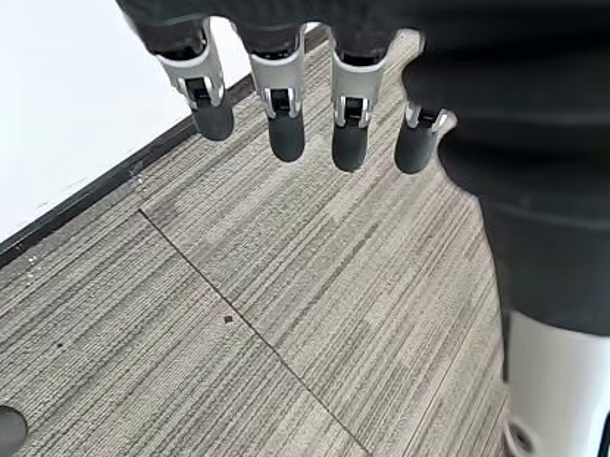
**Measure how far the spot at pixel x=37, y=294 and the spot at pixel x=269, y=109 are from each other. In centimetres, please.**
Roughly 50.1 cm in a straight line.

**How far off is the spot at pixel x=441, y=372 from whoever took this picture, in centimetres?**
I'd say 87.0 cm.

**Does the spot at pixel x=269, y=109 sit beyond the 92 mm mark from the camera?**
Yep.

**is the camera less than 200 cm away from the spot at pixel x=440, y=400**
Yep.

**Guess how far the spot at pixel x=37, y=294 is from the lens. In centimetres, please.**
It's 55.9 cm away.

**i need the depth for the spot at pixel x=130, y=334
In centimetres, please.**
59.6 cm.

